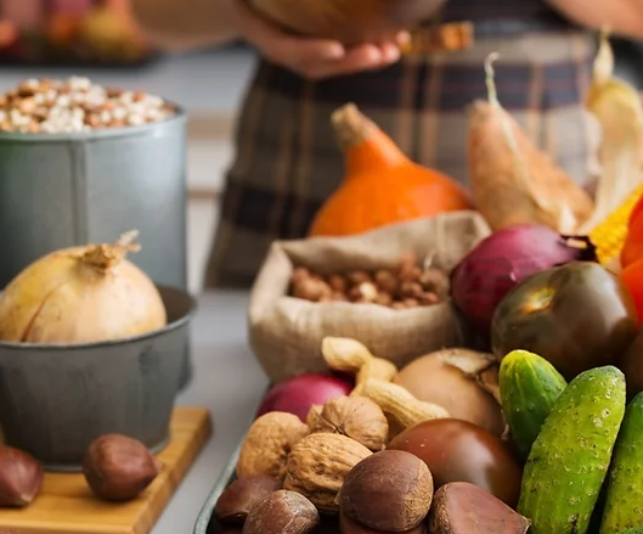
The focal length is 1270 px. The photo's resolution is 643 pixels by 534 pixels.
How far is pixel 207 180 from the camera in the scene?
2.11m

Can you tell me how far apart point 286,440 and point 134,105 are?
31 cm

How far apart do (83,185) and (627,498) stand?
405mm

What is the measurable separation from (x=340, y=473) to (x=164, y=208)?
337mm

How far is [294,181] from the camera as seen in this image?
1.25m

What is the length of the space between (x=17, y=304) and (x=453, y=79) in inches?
25.1

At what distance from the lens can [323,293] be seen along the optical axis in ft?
2.50

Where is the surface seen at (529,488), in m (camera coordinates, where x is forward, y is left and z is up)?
(0.52, -0.08, -0.09)

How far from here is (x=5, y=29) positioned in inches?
101

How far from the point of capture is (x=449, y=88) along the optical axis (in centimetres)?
121

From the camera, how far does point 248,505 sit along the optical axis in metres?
0.54

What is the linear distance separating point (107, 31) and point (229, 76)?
0.88ft

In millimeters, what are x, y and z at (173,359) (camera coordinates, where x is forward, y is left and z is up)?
(700, 81, -50)

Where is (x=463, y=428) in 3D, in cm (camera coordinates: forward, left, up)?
(55, -6, -7)

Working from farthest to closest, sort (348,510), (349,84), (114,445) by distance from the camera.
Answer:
(349,84), (114,445), (348,510)

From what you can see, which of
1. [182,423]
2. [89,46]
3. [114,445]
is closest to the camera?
[114,445]

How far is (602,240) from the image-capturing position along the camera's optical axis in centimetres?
76

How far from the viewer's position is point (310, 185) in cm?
124

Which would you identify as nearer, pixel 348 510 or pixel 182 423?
pixel 348 510

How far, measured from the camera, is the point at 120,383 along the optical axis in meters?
0.67

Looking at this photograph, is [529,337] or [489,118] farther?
[489,118]

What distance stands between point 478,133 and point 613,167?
0.30ft

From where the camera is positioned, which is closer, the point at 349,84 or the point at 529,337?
the point at 529,337
